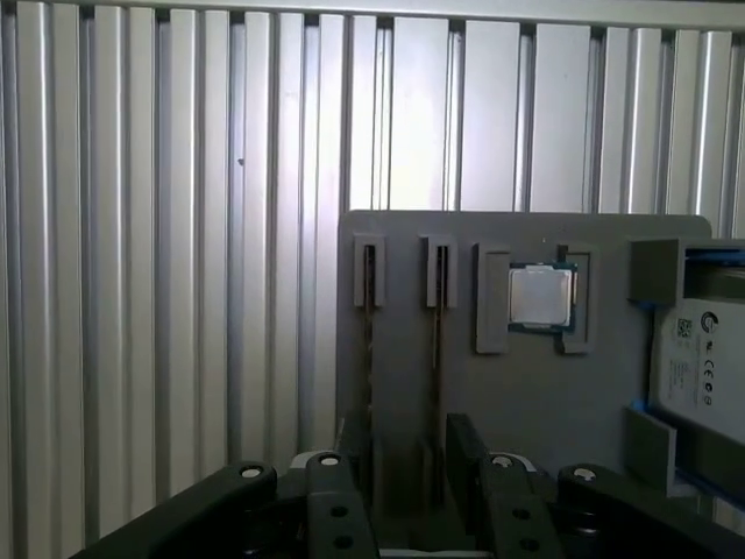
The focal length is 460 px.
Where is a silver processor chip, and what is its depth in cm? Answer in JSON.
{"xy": [541, 296], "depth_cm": 24.1}
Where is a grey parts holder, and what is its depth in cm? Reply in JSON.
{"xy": [523, 397], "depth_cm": 25.2}
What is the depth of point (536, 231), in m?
0.247
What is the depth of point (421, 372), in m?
0.249
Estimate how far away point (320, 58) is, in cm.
24.6
